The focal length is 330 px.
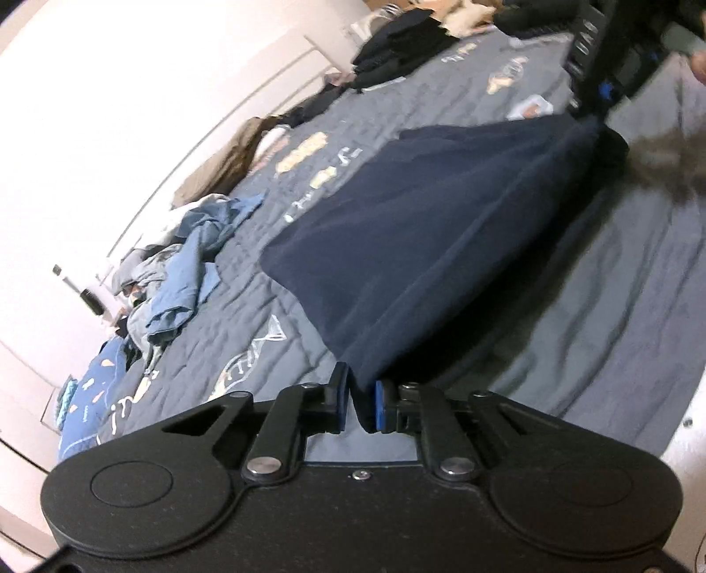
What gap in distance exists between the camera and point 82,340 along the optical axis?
154.5cm

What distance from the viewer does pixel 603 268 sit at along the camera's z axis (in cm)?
16.0

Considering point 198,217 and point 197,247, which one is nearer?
point 197,247

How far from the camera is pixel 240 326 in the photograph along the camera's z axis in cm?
39.7

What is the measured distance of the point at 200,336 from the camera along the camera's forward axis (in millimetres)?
464

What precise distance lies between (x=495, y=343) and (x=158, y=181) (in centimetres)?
186.8

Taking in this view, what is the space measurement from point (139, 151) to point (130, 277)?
3.209ft

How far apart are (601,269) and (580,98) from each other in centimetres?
10.6

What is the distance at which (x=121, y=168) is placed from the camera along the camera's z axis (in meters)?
1.358

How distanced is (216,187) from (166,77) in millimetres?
847

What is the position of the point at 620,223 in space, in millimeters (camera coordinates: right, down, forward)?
(172, -46, 168)

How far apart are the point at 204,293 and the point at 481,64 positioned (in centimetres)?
68.7

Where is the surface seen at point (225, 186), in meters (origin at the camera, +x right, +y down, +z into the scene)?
(-0.606, -0.469, 1.328)

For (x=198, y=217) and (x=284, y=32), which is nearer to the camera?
(x=198, y=217)

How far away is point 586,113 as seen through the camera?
15.2cm

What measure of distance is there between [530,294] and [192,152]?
1.828 metres

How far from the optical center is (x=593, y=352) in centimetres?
14.2

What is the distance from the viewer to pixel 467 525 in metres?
0.043

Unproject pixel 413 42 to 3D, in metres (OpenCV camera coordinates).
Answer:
(0.147, -0.718, 0.747)

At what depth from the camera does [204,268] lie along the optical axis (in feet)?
2.099

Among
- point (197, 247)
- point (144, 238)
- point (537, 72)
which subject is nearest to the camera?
point (537, 72)

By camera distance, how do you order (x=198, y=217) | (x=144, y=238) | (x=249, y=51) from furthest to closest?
(x=249, y=51), (x=144, y=238), (x=198, y=217)

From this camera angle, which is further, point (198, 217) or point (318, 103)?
point (318, 103)
